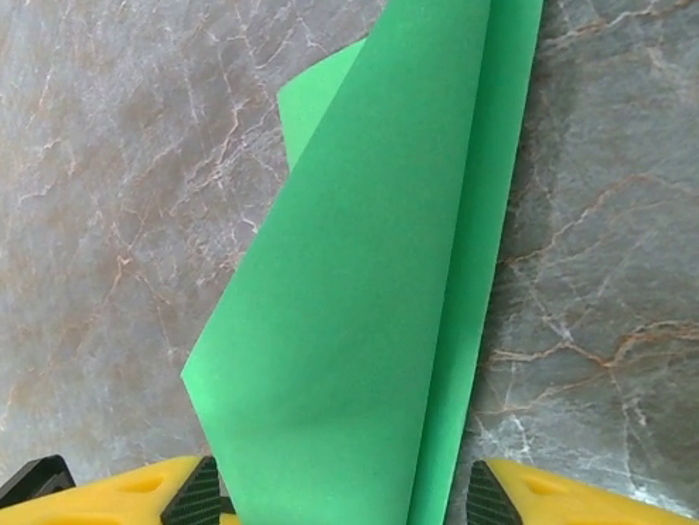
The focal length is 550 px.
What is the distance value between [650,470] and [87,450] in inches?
11.17

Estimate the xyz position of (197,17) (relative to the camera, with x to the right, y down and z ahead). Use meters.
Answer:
(-0.051, -0.082, 0.185)

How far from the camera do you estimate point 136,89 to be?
21.9 cm

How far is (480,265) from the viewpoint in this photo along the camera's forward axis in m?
0.114

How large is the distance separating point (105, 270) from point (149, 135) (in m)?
0.076

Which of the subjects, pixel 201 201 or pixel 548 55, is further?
pixel 201 201

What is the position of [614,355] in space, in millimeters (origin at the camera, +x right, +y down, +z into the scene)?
(48, 17, 100)

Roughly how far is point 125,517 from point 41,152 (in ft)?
0.947

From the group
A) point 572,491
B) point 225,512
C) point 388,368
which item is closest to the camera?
point 572,491

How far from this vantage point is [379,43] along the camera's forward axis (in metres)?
0.088

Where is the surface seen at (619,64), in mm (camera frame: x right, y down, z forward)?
(47, -34, 96)

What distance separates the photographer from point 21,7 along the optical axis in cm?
30.6

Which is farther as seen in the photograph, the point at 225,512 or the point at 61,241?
the point at 61,241

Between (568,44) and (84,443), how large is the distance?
301 millimetres

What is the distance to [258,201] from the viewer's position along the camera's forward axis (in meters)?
0.170

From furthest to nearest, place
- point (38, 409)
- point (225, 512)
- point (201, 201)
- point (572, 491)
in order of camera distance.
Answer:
point (38, 409), point (201, 201), point (225, 512), point (572, 491)

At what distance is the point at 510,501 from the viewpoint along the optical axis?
0.242ft

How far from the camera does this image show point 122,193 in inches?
9.25

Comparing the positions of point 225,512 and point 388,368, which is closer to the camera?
point 388,368

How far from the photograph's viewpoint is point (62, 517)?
6.9 cm

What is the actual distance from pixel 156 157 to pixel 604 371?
6.90 inches

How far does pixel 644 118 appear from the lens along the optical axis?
9.4cm

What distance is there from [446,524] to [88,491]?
0.086 meters
